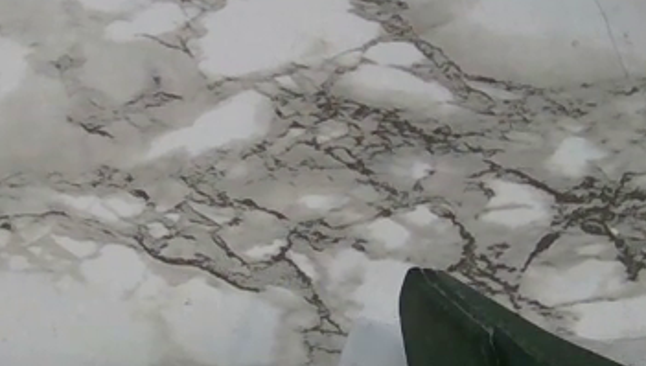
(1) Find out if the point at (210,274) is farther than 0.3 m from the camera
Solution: no
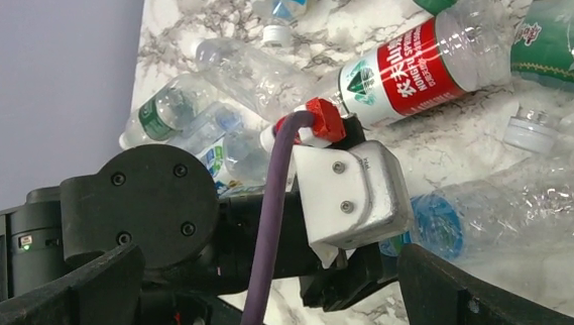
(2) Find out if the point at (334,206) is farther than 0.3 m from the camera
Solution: no
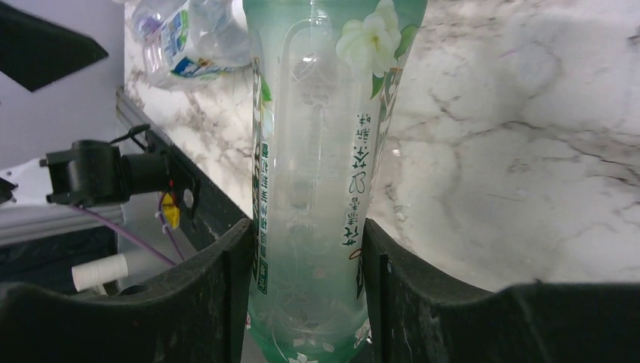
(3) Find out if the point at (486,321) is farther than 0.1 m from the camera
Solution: no
